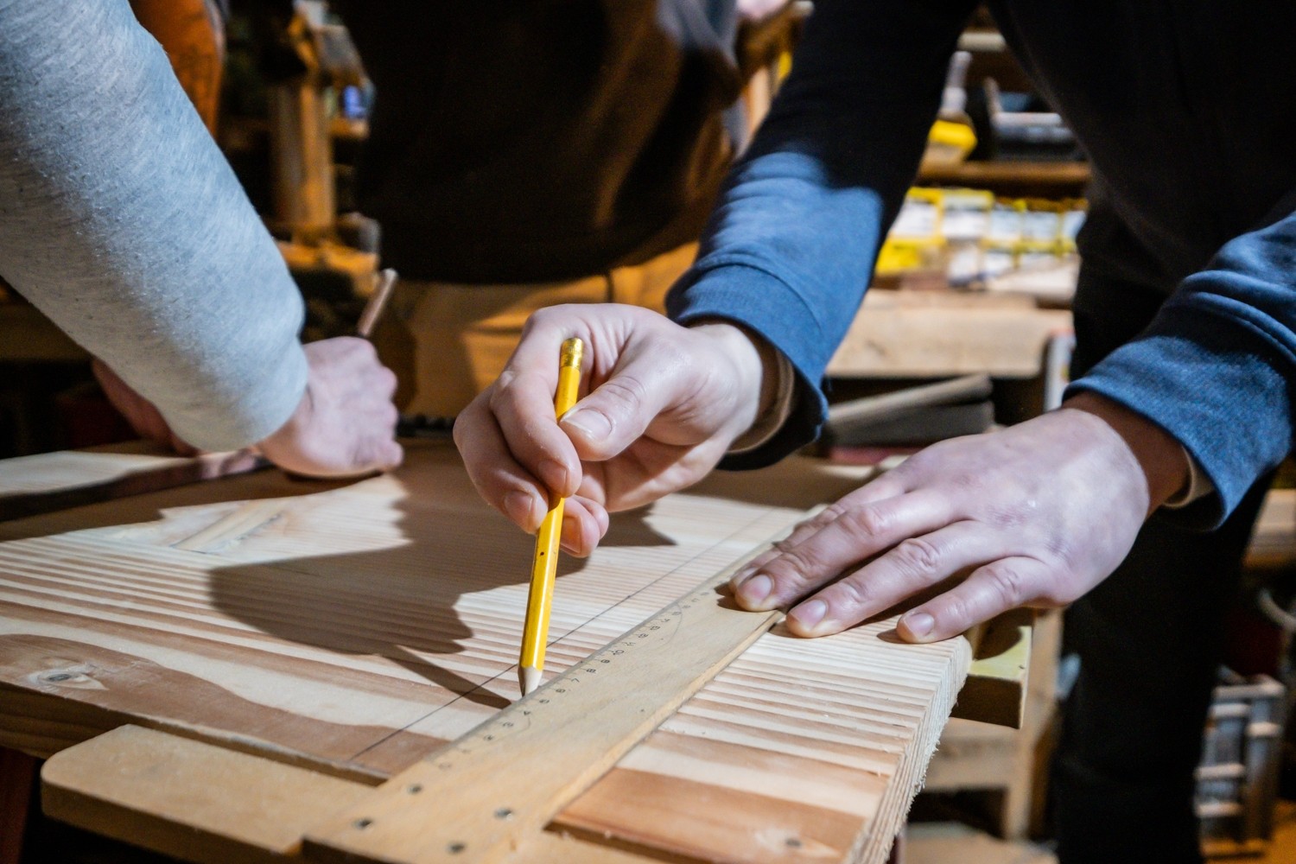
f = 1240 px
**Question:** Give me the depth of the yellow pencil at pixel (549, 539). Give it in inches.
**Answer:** approximately 20.2 inches

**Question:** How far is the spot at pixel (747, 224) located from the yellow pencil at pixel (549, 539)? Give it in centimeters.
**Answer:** approximately 28.6 centimeters

